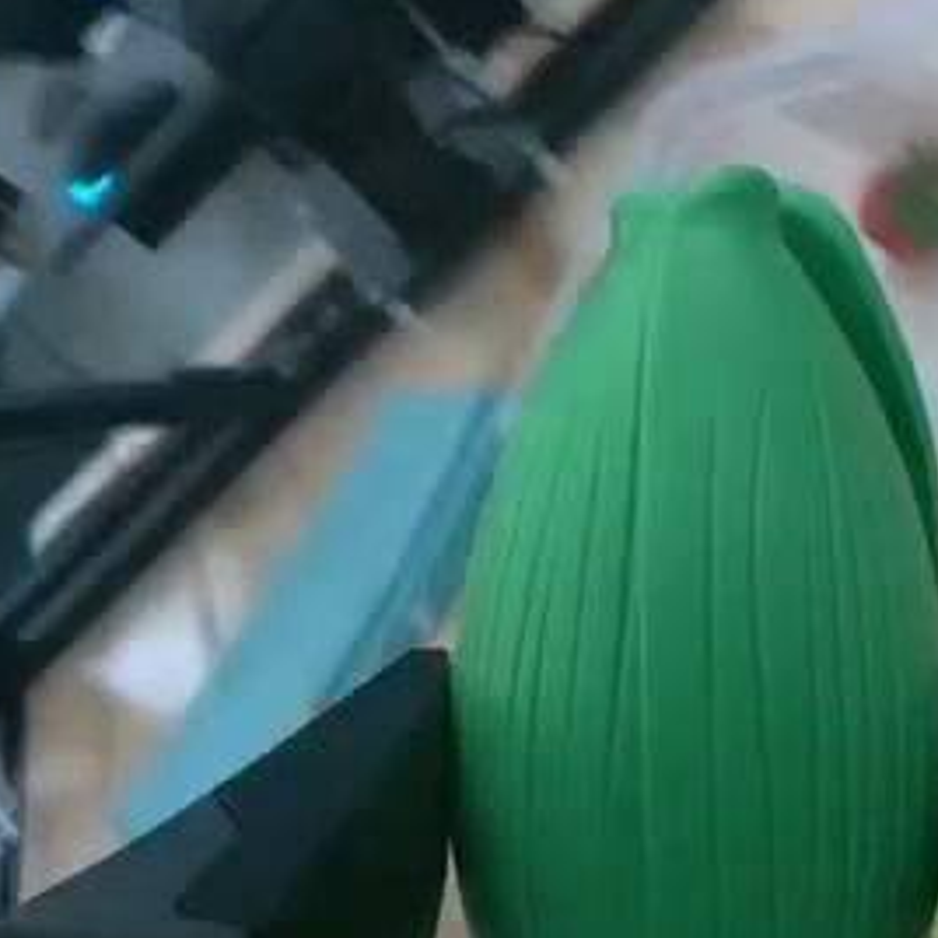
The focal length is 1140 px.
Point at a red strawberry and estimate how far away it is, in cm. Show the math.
Pixel: (915, 204)
Endpoints: (911, 148), (911, 260)
Apparent size = 260 - 148 = 112 px
True size ~ 3.6 cm
Depth = focal length * true size / apparent size = 1140 * 3.6 / 112 = 36.6 cm
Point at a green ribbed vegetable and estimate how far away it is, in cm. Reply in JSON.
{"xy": [698, 659], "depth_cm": 8.3}
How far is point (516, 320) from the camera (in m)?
0.54
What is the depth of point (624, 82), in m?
0.60
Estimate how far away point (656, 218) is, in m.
0.10
